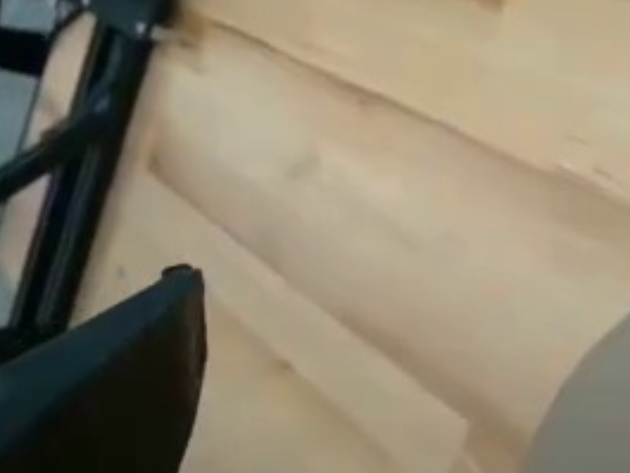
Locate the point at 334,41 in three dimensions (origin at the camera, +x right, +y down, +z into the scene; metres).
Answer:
(0.013, -0.130, 0.505)

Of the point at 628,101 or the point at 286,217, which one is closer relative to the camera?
the point at 628,101

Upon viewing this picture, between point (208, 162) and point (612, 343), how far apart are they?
0.344 meters

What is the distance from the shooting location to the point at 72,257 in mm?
710

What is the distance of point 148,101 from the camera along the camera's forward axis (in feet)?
2.171

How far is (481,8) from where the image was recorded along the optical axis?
419 mm

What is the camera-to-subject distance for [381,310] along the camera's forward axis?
0.462 meters

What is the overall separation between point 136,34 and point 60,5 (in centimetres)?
17.2

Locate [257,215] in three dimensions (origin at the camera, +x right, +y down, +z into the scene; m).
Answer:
(-0.039, -0.016, 0.549)

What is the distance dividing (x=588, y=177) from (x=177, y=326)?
315 mm

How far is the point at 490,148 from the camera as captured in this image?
41.1 cm

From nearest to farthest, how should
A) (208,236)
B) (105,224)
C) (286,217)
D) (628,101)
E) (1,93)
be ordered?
1. (628,101)
2. (286,217)
3. (208,236)
4. (105,224)
5. (1,93)

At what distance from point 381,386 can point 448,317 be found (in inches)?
2.50

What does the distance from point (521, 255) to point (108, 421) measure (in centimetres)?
33.9

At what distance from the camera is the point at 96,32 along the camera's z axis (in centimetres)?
69.2

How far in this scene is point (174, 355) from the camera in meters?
0.095

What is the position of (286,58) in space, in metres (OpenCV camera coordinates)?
(-0.019, -0.125, 0.538)

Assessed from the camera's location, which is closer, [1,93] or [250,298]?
[250,298]

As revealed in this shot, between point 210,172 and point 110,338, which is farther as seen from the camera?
point 210,172

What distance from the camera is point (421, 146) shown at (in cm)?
44.6

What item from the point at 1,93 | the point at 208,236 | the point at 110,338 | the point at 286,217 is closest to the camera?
the point at 110,338

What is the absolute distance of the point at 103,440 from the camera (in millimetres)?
80

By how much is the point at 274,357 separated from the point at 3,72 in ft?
1.774
